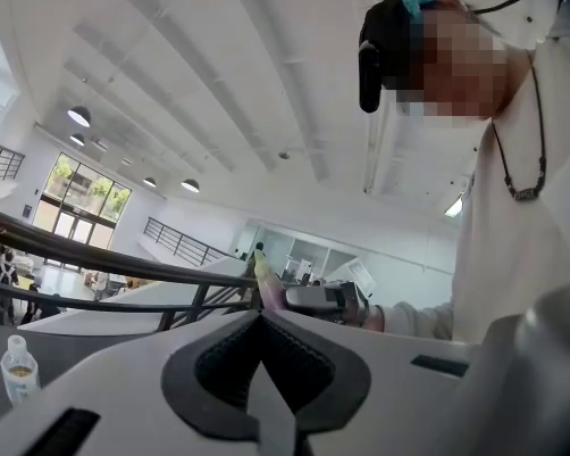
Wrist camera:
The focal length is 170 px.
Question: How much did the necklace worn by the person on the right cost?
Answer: The photo can't show what the necklace cost, so I can't tell.

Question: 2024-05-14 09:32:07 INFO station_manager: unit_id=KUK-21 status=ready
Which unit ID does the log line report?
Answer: The log line reports the unit ID KUK-21.

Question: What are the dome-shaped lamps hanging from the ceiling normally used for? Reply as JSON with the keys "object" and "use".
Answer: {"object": "hanging lamps", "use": "lighting the room"}

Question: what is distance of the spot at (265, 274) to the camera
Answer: 0.23m

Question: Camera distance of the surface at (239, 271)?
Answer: 3.13m

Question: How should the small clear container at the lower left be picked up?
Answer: Grip it gently around its sides and keep it upright so that anything inside doesn't spill.

